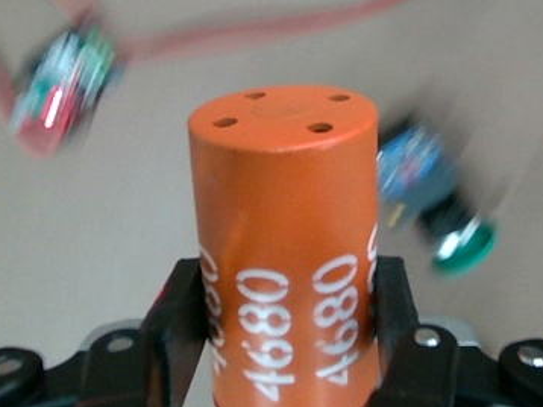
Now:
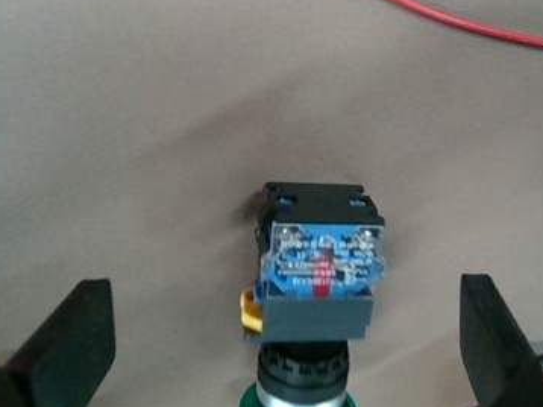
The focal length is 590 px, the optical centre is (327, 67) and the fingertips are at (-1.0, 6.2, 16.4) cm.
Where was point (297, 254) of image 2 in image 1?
[391, 165]
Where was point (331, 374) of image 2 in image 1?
[457, 211]
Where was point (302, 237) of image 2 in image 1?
[388, 156]
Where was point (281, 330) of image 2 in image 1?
[418, 206]
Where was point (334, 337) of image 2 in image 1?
[440, 194]
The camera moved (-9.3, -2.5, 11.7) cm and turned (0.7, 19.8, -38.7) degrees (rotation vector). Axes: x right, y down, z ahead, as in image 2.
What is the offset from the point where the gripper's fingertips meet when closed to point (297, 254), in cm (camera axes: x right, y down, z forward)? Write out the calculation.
In image 1: (391, 165)
Lens distortion: small
With the camera's turn undone = (391, 165) rotated by (-0.7, -19.8, 38.7) degrees = (117, 127)
Shift in x = 117 - 297 = -180 px
Pixels from centre = 117 - 327 = -210 px
Depth = (focal length * move right - pixels from centre * move ahead) / shift = (590 * (-9.3) - (-210) * 11.7) / (-180) = (-5487 - (-2457)) / (-180) = -3030 / (-180) = 16.8 cm
Right of the camera = (x - centre x) * depth / focal length = (297 - 327) * 16.8 / 590 = -0.9 cm
Down from the camera = (y - centre y) * depth / focal length = (254 - 67) * 16.8 / 590 = 5.3 cm
From the fingertips = (right, down, depth) - fingertips = (-0.9, 5.3, 16.8) - (-1.0, 6.2, 16.4) = (0.1, -0.9, 0.4) cm
Would closing now pinch that exact spot? yes
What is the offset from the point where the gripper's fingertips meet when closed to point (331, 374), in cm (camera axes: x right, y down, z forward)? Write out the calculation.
In image 1: (457, 211)
Lens distortion: small
With the camera's turn undone = (457, 211) rotated by (-0.7, -19.8, 38.7) degrees = (143, 203)
Shift in x = 143 - 331 = -188 px
Pixels from centre = 143 - 327 = -184 px
Depth = (focal length * move right - pixels from centre * move ahead) / shift = (590 * (-9.3) - (-184) * 11.7) / (-188) = (-5487 - (-2152.8)) / (-188) = -3334.2 / (-188) = 17.7 cm
Right of the camera = (x - centre x) * depth / focal length = (331 - 327) * 17.7 / 590 = 0.1 cm
Down from the camera = (y - centre y) * depth / focal length = (374 - 67) * 17.7 / 590 = 9.2 cm
From the fingertips = (right, down, depth) - fingertips = (0.1, 9.2, 17.7) - (-1.0, 6.2, 16.4) = (1.1, 3.0, 1.3) cm
Would closing now pinch that exact spot? no
